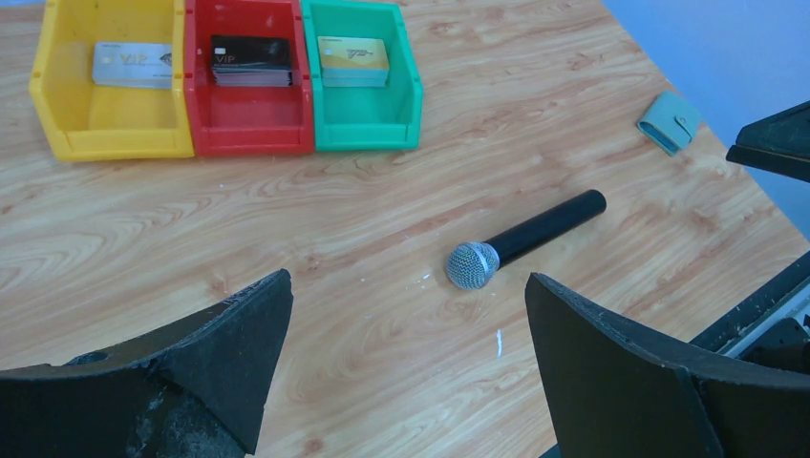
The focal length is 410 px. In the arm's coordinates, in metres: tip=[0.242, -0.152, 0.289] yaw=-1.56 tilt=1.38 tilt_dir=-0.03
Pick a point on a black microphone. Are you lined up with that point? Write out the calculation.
Black microphone: pixel (479, 258)
Where the gripper would land if it went straight down: (349, 383)
Error right in the image ≈ 0.119 m
Error up in the image ≈ 0.119 m
Image right, in the arm's axes = (cos(yaw), sin(yaw)) = (cos(-1.56), sin(-1.56)) = (0.011, -1.000)
Image up, in the arm's axes = (-sin(yaw), cos(yaw)) = (1.000, 0.011)
Move = error right * image right + error up * image up = 0.119 * (0.011, -1.000) + 0.119 * (1.000, 0.011) = (0.120, -0.118) m
New position = tip + move = (0.242, -0.152) + (0.120, -0.118) = (0.362, -0.270) m
Distance to move = sqrt(0.120^2 + (-0.118)^2) = 0.168 m
Lined up (within 0.02 m)? 0.168 >= 0.02, so no
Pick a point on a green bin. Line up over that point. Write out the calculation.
Green bin: pixel (347, 112)
Where the gripper would land if it went straight down: (349, 383)
Error right in the image ≈ -0.029 m
Error up in the image ≈ 0.320 m
Image right, in the arm's axes = (cos(yaw), sin(yaw)) = (cos(-1.56), sin(-1.56)) = (0.011, -1.000)
Image up, in the arm's axes = (-sin(yaw), cos(yaw)) = (1.000, 0.011)
Move = error right * image right + error up * image up = -0.029 * (0.011, -1.000) + 0.320 * (1.000, 0.011) = (0.320, 0.033) m
New position = tip + move = (0.242, -0.152) + (0.320, 0.033) = (0.562, -0.119) m
Distance to move = sqrt(0.320^2 + 0.033^2) = 0.322 m
Lined up to begin with (within 0.02 m)? 0.322 >= 0.02, so no
